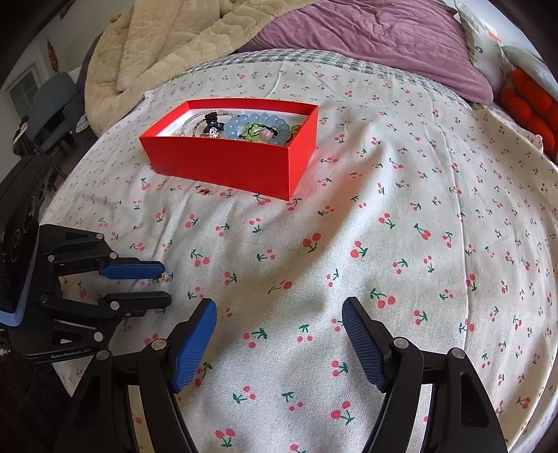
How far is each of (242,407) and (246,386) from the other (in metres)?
0.015

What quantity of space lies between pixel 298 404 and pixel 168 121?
31.0 centimetres

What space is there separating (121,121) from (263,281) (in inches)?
22.79

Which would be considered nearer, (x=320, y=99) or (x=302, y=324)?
(x=302, y=324)

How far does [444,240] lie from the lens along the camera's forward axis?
0.149m

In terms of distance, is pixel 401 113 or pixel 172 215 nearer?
pixel 172 215

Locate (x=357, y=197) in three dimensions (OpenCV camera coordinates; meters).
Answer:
(0.062, -0.038, 0.161)

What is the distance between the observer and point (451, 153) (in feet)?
0.647

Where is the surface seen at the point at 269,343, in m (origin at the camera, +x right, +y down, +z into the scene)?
(-0.006, 0.058, 0.117)

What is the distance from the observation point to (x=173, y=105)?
31.0 centimetres

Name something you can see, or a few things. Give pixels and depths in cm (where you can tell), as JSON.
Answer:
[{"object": "blue bead bracelet", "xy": [258, 124]}, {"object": "chair", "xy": [52, 104]}, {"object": "small gold earring", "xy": [206, 191], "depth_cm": 19.9}, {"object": "red box", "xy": [223, 163], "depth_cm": 17.6}, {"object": "beige blanket", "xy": [167, 41]}, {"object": "purple quilt", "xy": [366, 31]}]

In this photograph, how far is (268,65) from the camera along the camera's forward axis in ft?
1.019

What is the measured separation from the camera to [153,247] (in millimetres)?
175

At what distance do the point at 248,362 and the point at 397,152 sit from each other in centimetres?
25.3

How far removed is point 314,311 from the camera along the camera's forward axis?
0.419ft

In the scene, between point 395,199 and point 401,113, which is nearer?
point 395,199

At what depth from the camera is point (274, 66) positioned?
0.308 meters

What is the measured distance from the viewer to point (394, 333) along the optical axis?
11.9 centimetres
